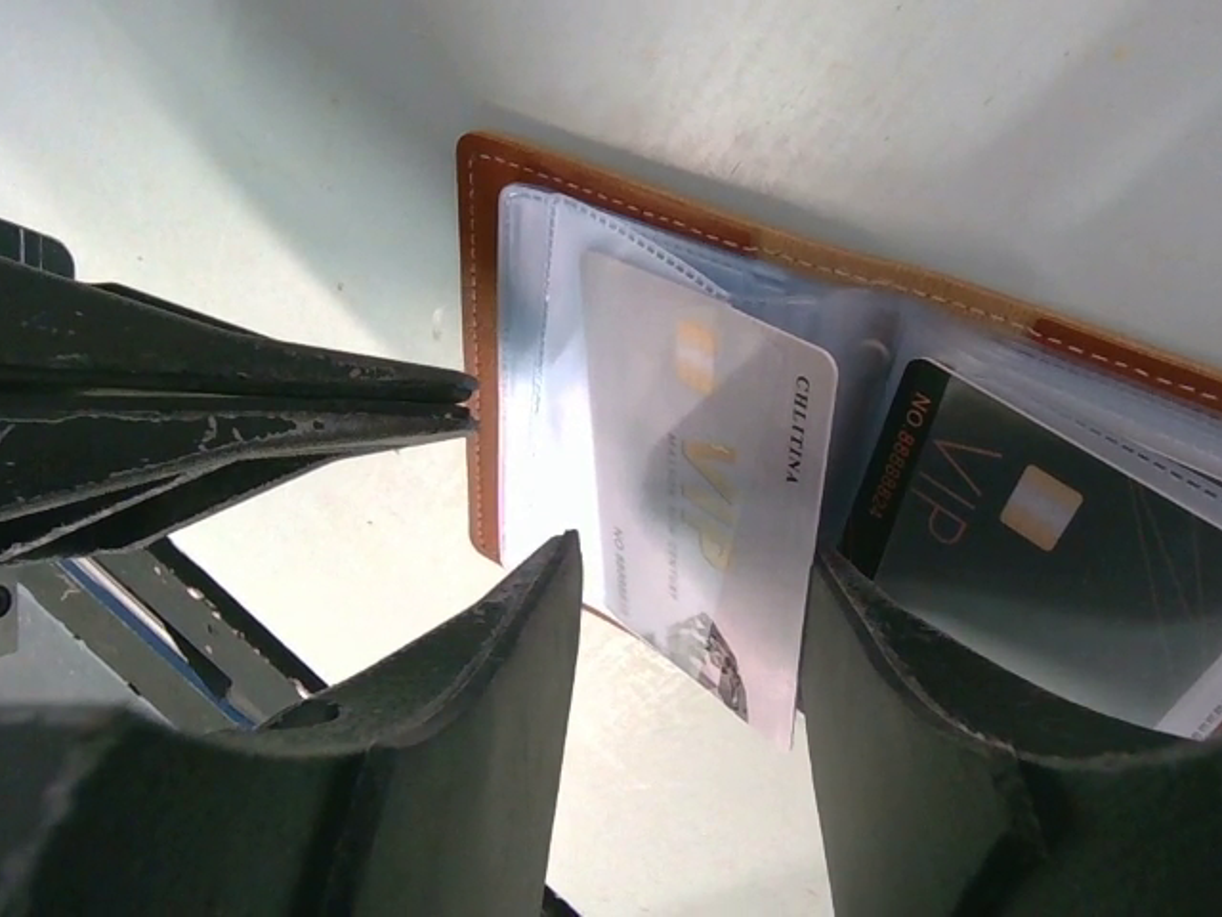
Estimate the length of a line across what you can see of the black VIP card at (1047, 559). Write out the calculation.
Real size ~ 5.5 cm
Edges: (873, 458), (1215, 657)
Apparent size = sqrt((1215 - 873)**2 + (657 - 458)**2) = 396 px
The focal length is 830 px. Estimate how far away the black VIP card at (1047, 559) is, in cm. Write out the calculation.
Depth = focal length * real size / apparent size = 830 * 5.5 / 396 = 11.5 cm
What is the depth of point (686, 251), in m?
0.132
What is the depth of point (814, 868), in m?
0.220
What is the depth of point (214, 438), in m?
0.120
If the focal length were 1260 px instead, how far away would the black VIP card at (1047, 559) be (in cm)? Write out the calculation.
Depth = focal length * real size / apparent size = 1260 * 5.5 / 396 = 17.5 cm
